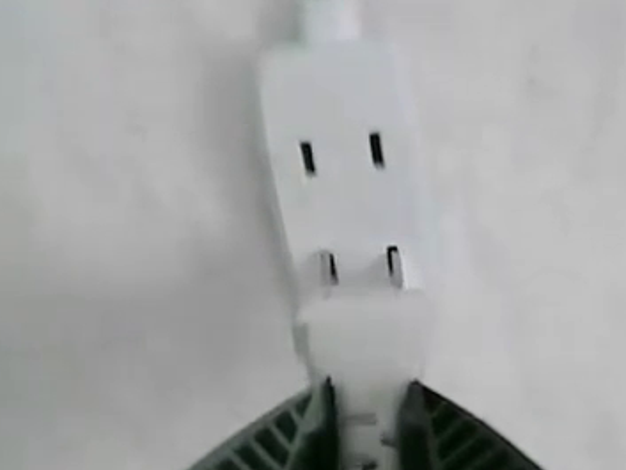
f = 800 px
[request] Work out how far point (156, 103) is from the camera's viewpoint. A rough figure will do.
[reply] 14 cm
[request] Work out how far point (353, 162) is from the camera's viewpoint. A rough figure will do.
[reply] 14 cm
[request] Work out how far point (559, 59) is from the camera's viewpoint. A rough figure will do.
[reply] 13 cm
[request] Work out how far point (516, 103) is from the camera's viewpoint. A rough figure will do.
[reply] 14 cm
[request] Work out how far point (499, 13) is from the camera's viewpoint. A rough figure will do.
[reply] 13 cm
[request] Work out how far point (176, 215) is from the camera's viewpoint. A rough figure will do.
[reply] 15 cm
